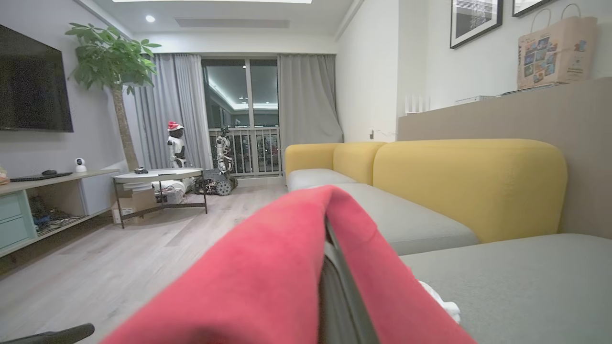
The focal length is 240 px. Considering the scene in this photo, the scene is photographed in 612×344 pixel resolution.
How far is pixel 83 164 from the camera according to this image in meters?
2.17

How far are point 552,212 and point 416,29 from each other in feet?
6.09

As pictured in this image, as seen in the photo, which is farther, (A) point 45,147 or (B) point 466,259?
(A) point 45,147

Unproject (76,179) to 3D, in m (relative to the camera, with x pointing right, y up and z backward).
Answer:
(-1.760, -0.062, -1.785)

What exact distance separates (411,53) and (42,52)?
305.0cm

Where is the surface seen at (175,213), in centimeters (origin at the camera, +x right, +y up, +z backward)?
(-136.2, -43.4, -248.1)

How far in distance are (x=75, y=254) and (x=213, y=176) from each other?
177.7cm

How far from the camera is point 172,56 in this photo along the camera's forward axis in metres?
3.45

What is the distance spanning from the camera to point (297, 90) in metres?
3.69

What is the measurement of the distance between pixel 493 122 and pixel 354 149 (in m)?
1.24

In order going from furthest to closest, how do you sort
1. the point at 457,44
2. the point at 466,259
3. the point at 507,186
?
1. the point at 457,44
2. the point at 507,186
3. the point at 466,259

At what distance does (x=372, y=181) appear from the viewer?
1959 mm

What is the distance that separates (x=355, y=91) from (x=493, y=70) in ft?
5.48

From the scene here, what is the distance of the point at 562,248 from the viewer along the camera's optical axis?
2.196ft

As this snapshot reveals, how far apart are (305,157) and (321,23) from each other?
2.00 m

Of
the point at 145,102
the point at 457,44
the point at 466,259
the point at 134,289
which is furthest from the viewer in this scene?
the point at 145,102

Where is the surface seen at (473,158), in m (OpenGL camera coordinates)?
(0.675, 0.052, -0.968)

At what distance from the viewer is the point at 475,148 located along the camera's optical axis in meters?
0.98

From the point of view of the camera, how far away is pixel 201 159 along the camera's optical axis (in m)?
3.64

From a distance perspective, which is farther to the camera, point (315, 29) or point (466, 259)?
point (315, 29)

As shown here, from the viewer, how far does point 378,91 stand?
2.42 meters

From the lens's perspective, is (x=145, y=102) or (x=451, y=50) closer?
(x=451, y=50)

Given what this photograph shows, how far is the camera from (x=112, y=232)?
78.72 inches
